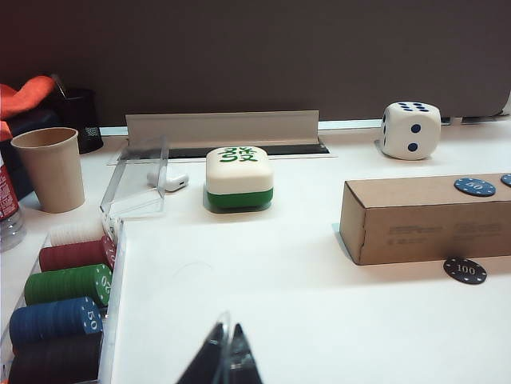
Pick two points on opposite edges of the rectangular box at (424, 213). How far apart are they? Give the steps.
True size ≈ 9.1 cm
Edges: (423, 177), (427, 261)
Apparent size = √((427 − 423)² + (261 − 177)²) = 84 px
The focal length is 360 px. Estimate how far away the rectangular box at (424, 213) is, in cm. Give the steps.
Depth = focal length × true size ÷ apparent size = 360 × 9.1 ÷ 84 = 39.0 cm
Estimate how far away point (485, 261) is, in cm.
38.0
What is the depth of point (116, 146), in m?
0.706
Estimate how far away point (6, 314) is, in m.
0.321
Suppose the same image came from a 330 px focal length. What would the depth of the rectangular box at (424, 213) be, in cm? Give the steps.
Depth = focal length × true size ÷ apparent size = 330 × 9.1 ÷ 84 = 35.8 cm
